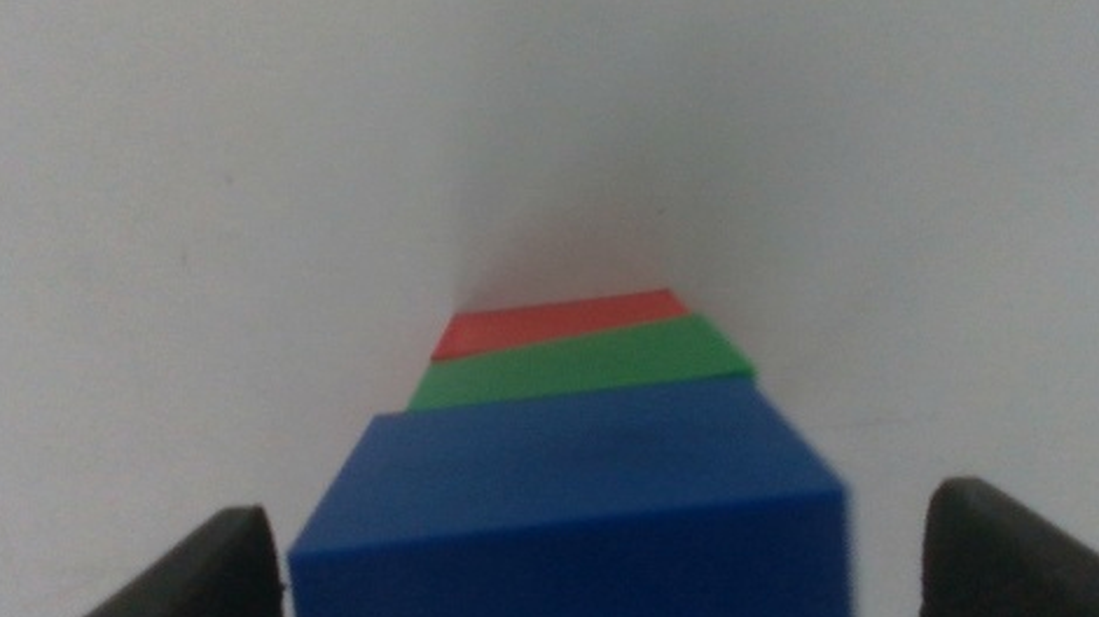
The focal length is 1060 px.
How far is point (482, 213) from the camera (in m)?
0.219
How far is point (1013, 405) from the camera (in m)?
0.230
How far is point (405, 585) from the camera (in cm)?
11.7
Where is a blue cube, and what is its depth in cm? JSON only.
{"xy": [571, 552], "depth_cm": 11.8}
